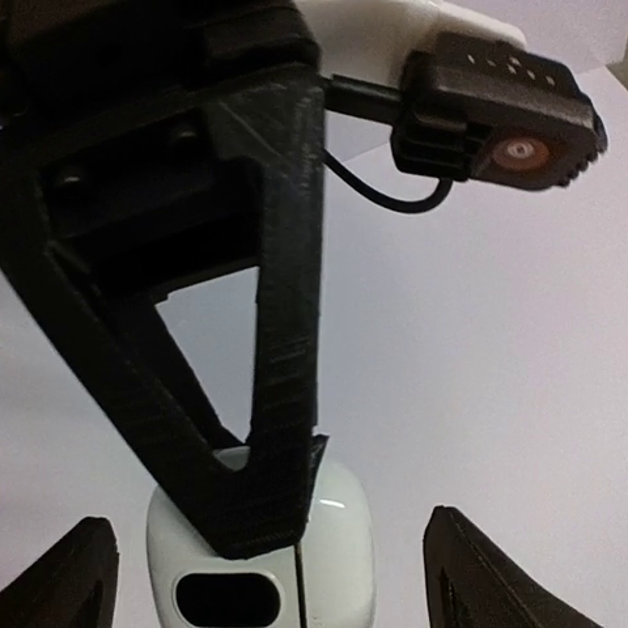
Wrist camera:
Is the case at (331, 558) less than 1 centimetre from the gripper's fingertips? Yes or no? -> No.
